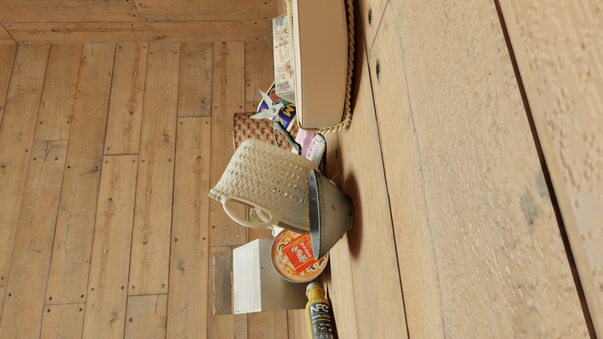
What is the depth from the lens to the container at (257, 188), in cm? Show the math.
Edge pixels: (208, 192), (308, 205)
True size parallel to the image plane ≈ 18.9 cm
Size in the image = √((308 − 208)² + (205 − 192)²) = 101 px
Focal length ≈ 430 px
Depth = focal length × true size ÷ size in the image = 430 × 18.9 ÷ 101 = 80.5 cm
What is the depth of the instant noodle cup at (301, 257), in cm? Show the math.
Edge pixels: (270, 256), (328, 256)
True size parallel to the image plane ≈ 12.9 cm
Size in the image = 328 − 270 = 58 px
Depth = focal length × true size ÷ size in the image = 430 × 12.9 ÷ 58 = 95.6 cm
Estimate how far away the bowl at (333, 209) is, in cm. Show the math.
Edge pixels: (315, 170), (319, 259)
True size parallel to the image plane ≈ 13.5 cm
Size in the image = √((319 − 315)² + (259 − 170)²) = 89 px
Depth = focal length × true size ÷ size in the image = 430 × 13.5 ÷ 89 = 65.2 cm
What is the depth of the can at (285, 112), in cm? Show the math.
Edge pixels: (260, 100), (295, 122)
True size parallel to the image plane ≈ 10.0 cm
Size in the image = √((295 − 260)² + (122 − 100)²) = 41 px
Depth = focal length × true size ÷ size in the image = 430 × 10.0 ÷ 41 = 104.9 cm
